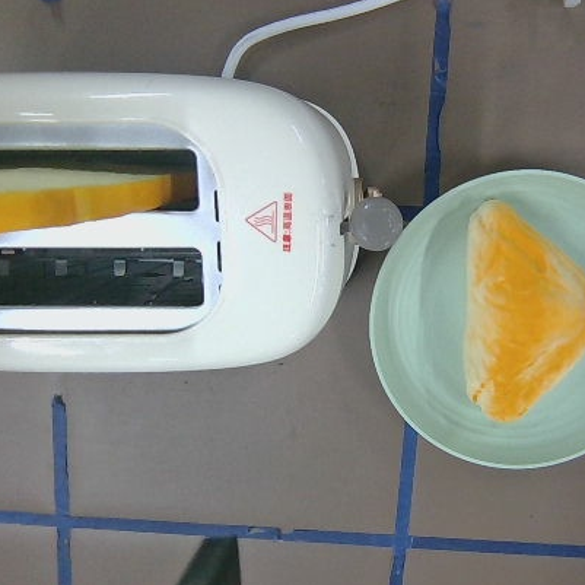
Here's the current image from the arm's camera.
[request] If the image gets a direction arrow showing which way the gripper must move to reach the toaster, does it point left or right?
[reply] Left
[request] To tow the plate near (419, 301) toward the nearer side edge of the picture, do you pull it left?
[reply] No
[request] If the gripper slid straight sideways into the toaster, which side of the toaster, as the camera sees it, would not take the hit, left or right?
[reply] Left
